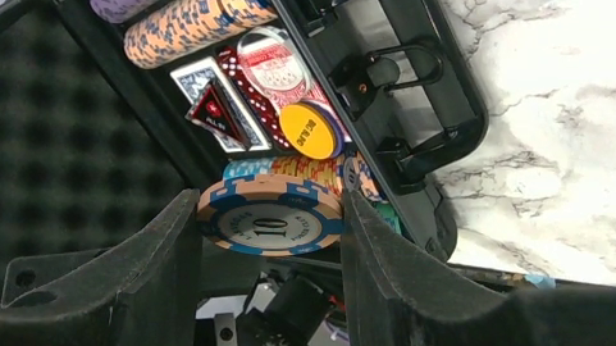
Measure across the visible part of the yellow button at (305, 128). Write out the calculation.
True size ~ 4.7 cm
Endpoints: (284, 107), (331, 154)
Size in pixels = sqrt((331 - 284)**2 + (154 - 107)**2) = 66 px
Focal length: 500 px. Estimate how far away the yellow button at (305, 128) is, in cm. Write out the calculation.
Depth = focal length * true size / size in pixels = 500 * 4.7 / 66 = 35.6 cm
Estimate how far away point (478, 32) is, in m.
0.273
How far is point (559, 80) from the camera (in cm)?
26.3
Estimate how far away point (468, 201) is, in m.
0.363
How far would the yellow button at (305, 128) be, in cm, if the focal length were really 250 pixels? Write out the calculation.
Depth = focal length * true size / size in pixels = 250 * 4.7 / 66 = 17.8 cm
